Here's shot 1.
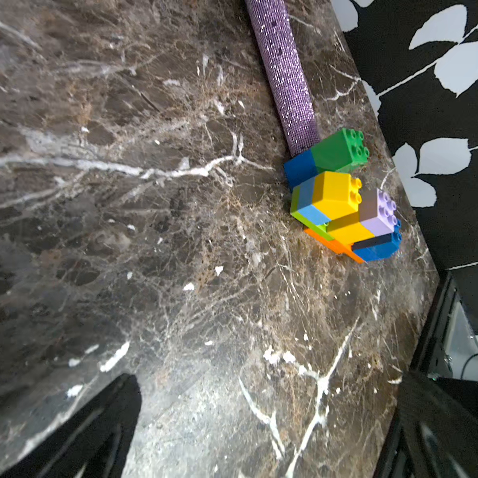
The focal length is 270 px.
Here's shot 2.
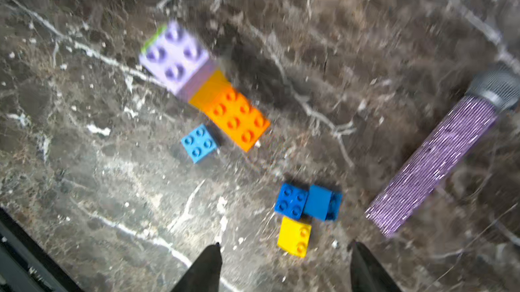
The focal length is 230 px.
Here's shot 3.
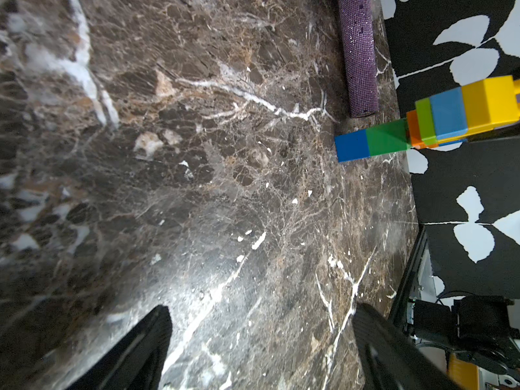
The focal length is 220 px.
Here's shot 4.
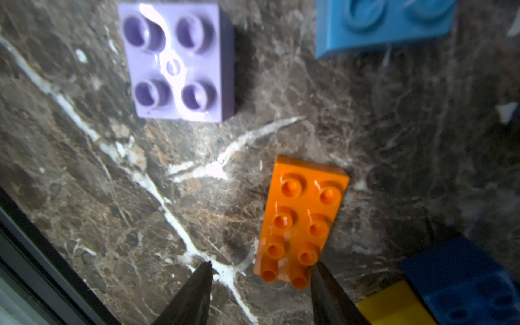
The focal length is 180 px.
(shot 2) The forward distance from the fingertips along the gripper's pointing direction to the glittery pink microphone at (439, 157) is 15 centimeters.
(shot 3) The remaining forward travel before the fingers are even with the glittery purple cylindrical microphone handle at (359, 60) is 28 centimeters.
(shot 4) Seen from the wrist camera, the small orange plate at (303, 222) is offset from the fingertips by 2 centimeters right.
